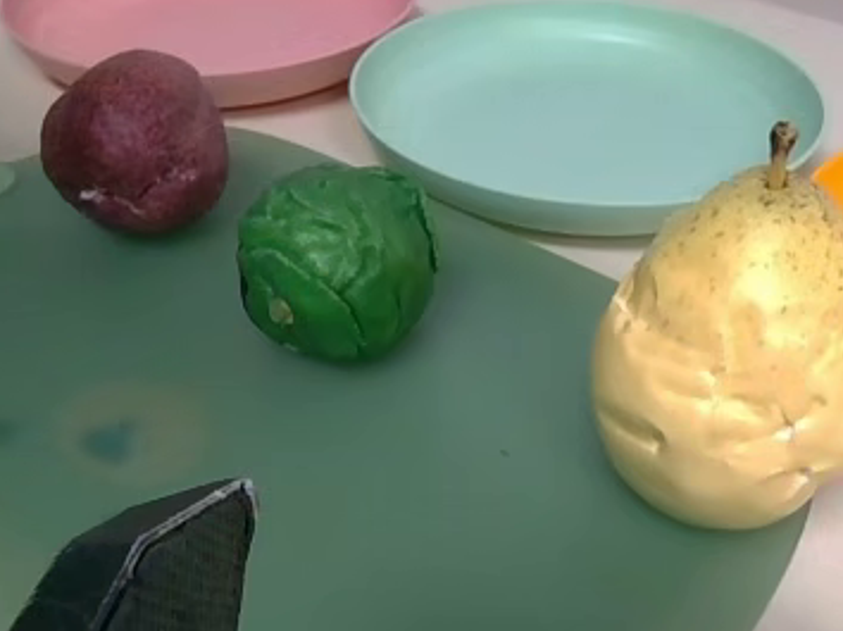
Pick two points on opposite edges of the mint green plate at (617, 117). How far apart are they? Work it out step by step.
Physical span ~ 18.6 cm
Endpoints: (360, 117), (822, 117)
Span in pixels = 822 - 360 = 462 px
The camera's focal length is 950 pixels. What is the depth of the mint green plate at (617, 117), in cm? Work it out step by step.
Distance = focal length * physical span / span in pixels = 950 * 18.6 / 462 = 38.2 cm
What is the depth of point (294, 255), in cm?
24.6
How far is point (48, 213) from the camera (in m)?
0.34
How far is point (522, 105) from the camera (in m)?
0.41
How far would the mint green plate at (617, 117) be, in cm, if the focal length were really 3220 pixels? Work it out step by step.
Distance = focal length * physical span / span in pixels = 3220 * 18.6 / 462 = 129.6 cm
